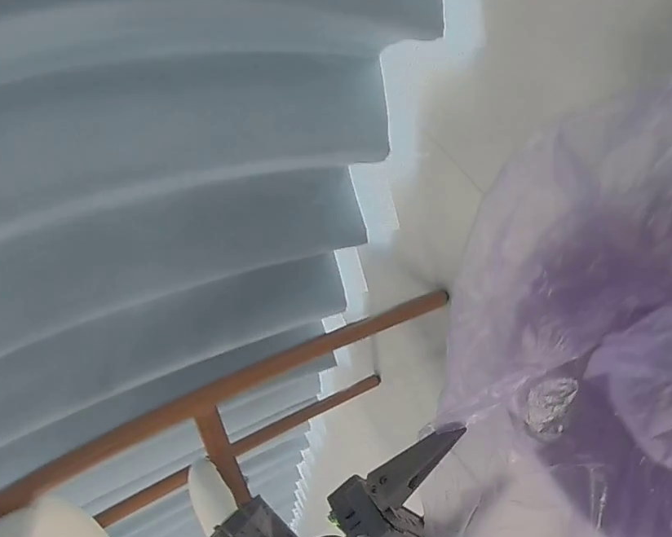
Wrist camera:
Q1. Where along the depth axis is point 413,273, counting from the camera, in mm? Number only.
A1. 733

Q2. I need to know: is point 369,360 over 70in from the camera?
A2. No

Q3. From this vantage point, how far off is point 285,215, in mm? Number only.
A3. 703

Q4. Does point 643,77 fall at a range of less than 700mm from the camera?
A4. Yes

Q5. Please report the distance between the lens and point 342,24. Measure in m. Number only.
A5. 0.47

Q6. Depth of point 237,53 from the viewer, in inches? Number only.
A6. 21

